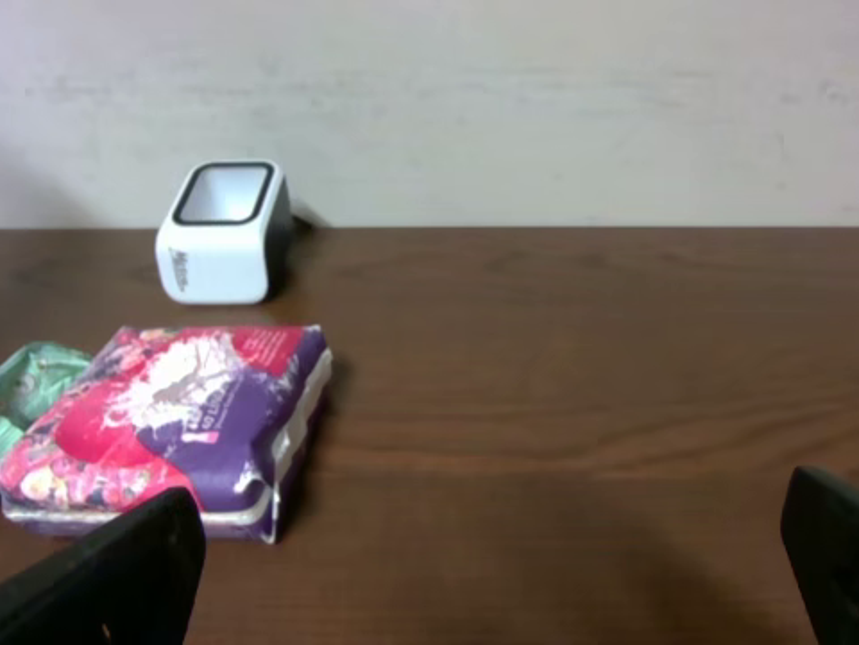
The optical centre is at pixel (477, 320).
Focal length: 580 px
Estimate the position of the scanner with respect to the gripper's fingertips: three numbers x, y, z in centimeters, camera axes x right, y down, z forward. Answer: [-19.6, -10.6, 35.6]
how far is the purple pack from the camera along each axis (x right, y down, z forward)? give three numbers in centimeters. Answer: [-13.9, 4.8, 27.0]
